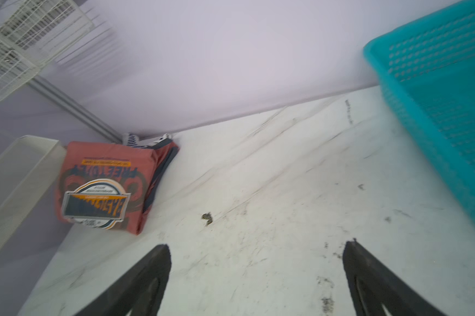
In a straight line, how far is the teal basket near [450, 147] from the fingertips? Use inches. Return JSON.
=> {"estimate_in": 10.0}
